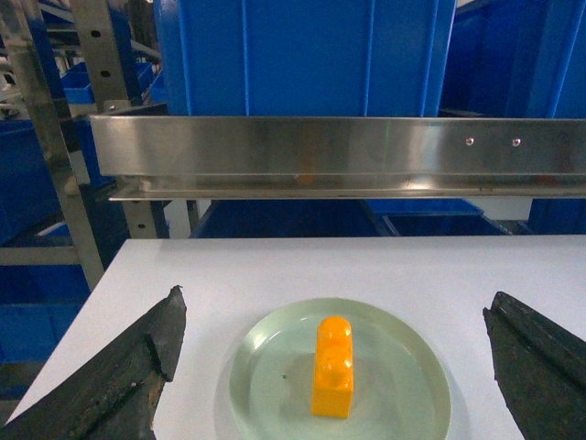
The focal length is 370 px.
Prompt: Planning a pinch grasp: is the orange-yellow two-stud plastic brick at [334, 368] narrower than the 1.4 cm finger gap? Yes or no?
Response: no

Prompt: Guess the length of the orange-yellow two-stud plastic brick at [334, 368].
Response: 7.8 cm or so.

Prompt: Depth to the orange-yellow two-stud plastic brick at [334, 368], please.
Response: Its depth is about 27.7 cm.

